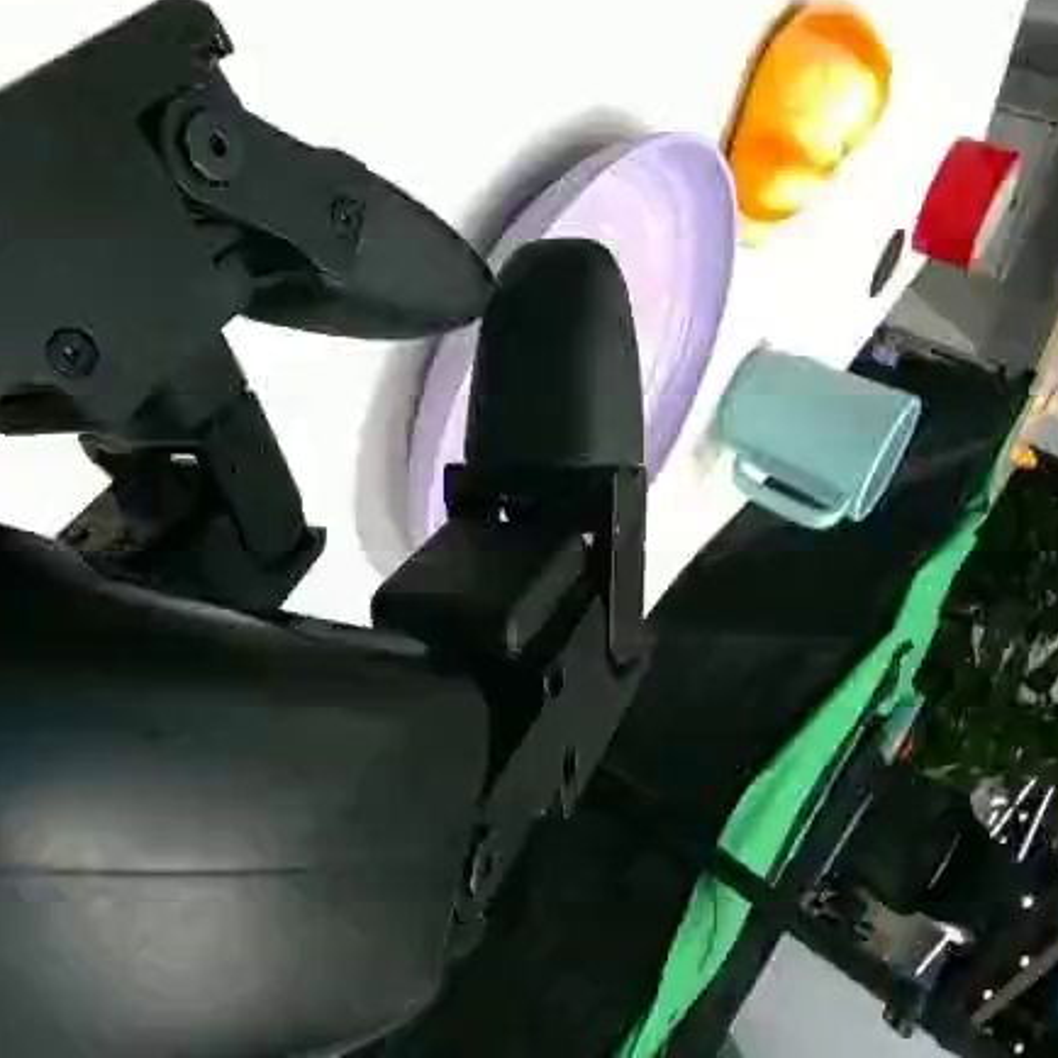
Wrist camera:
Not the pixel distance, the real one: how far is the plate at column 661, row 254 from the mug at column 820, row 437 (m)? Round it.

Roughly 0.19 m in a straight line.

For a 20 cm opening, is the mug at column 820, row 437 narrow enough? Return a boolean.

True

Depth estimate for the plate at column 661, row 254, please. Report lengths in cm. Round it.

I'd say 39 cm.

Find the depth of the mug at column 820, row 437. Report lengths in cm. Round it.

That's 53 cm.

